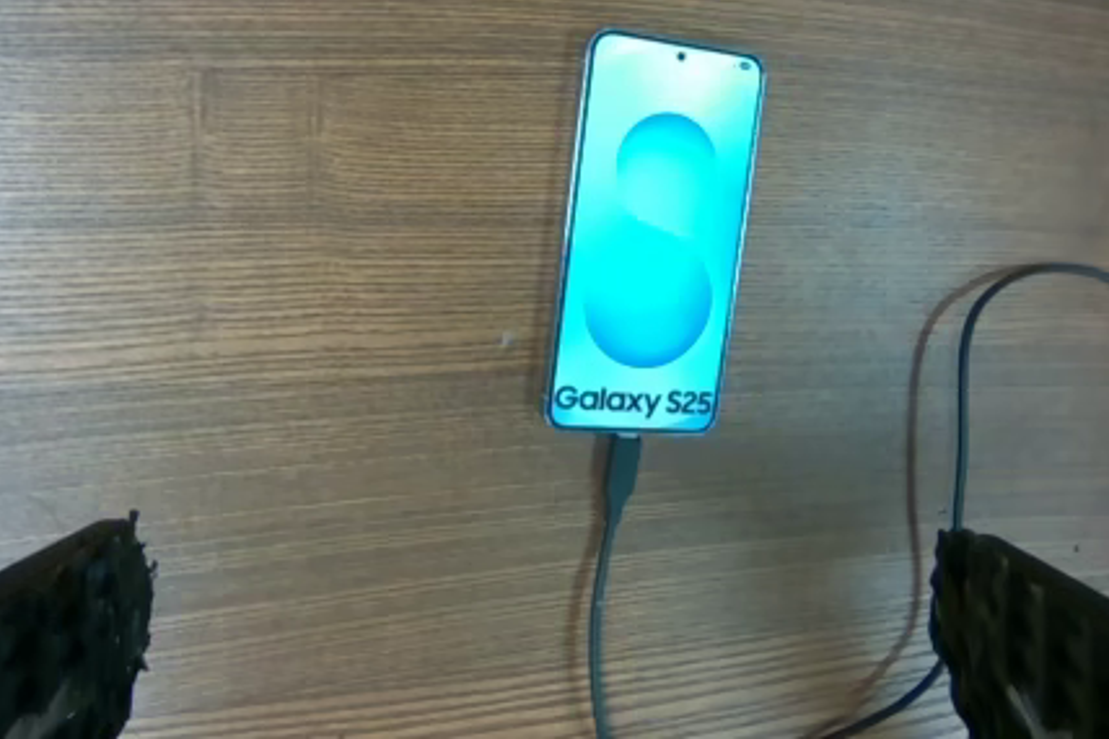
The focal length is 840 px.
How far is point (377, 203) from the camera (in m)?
0.290
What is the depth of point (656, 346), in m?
0.319
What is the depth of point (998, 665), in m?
0.086
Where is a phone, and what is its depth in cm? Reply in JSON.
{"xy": [672, 92], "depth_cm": 30.7}
